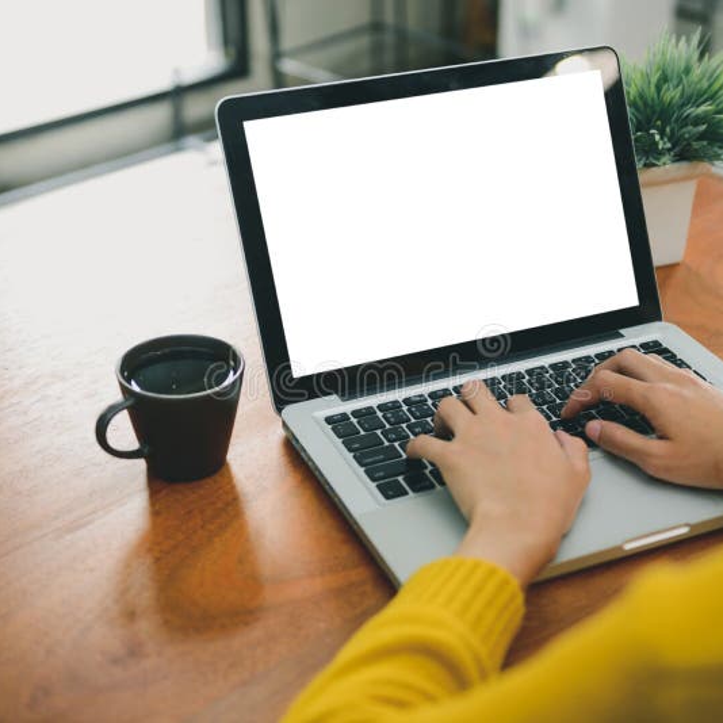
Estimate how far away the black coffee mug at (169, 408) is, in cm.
72.6
